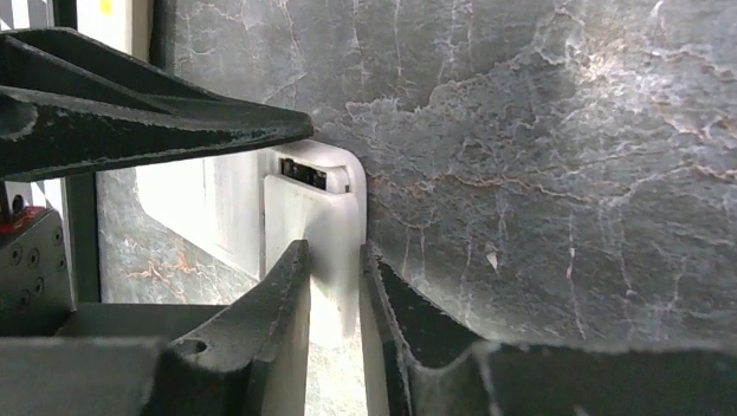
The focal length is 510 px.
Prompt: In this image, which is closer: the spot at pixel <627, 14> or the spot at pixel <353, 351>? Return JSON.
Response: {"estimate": "spot at pixel <627, 14>"}

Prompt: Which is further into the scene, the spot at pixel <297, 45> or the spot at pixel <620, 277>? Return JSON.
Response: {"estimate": "spot at pixel <297, 45>"}

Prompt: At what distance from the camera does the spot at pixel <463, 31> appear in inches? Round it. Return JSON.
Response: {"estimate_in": 5}

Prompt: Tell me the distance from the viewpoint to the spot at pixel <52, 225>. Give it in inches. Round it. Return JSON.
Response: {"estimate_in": 6}

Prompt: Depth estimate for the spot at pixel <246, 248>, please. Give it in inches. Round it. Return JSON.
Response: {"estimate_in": 7}

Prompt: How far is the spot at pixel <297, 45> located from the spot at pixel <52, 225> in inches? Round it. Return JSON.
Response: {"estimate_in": 4}

